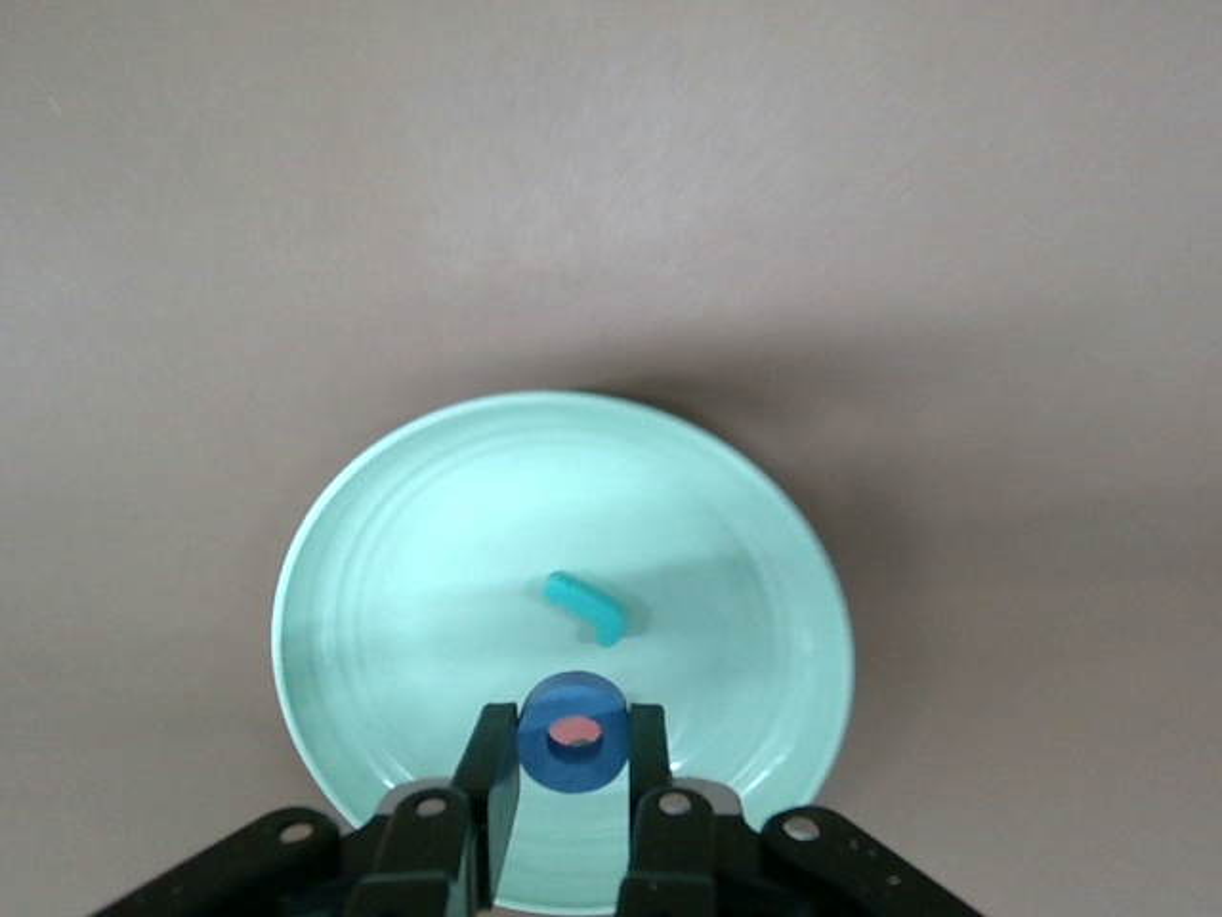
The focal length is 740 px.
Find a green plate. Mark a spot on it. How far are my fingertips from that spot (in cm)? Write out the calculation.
Where the fingertips would meet: pixel (570, 746), depth ≈ 16.4 cm
Green plate: pixel (413, 619), depth ≈ 26.5 cm
Ahead = object depth - fingertip depth = 26.5 - 16.4 = 10.1 cm
Right of the fingertips ≈ -6.3 cm
Down from the fingertips ≈ -0.7 cm
Straight-line distance = sqrt(ahead^2 + right^2 + down^2) = sqrt(10.1^2 + (-6.3)^2 + (-0.7)^2) = 11.9 cm
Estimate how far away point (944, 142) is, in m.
0.224
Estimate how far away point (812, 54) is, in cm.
22.0
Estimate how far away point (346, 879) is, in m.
0.107
